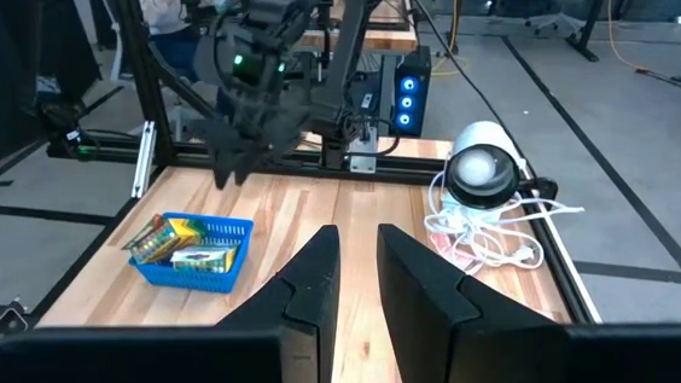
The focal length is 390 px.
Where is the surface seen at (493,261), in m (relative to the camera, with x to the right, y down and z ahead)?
(0.244, 0.112, 0.644)

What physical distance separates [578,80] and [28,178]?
14.847ft

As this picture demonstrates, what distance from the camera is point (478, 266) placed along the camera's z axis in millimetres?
637

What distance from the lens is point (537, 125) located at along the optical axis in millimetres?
3041

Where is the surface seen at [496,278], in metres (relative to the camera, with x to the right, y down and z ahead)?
(0.243, 0.135, 0.626)

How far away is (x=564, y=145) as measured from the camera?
278.3 cm

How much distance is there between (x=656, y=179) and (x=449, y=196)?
7.938ft

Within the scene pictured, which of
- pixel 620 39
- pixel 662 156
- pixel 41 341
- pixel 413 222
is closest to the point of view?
pixel 41 341

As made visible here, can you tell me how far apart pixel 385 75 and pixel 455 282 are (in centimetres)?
239.9

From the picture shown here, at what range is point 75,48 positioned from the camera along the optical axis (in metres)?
3.198

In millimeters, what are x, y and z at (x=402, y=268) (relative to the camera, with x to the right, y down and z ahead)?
(13, 16, 84)

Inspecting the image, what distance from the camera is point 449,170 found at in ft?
2.189

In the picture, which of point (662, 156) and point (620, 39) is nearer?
point (662, 156)

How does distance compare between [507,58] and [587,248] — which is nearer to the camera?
[587,248]

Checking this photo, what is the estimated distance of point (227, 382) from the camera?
35 mm

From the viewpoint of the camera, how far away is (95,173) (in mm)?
2453

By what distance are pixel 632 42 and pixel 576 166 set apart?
10.438ft

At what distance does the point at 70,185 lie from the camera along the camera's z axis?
2.340m

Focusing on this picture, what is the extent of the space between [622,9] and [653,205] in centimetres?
358.7

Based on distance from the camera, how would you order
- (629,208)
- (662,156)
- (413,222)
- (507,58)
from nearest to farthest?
1. (413,222)
2. (629,208)
3. (662,156)
4. (507,58)

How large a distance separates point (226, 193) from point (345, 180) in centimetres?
24.7

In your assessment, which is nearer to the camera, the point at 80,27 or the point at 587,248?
the point at 587,248

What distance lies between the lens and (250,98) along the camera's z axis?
48.8 cm
